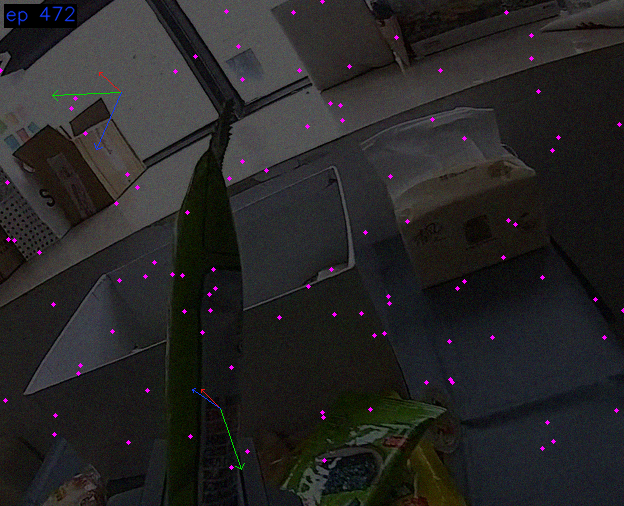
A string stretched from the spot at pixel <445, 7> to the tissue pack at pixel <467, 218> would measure 49.2 cm.
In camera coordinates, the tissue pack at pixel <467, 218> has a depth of 39.4 cm.
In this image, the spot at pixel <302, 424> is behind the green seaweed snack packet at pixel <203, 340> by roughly 25.0 cm.
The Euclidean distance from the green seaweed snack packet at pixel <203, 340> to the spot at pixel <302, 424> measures 27.3 cm.
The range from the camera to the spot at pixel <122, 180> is 95.0 cm.
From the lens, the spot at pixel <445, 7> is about 69.0 cm away.
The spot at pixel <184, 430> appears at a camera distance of 7.4 cm.
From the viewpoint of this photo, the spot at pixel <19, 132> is 87.6 cm away.
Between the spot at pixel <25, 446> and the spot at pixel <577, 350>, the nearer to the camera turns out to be the spot at pixel <577, 350>.
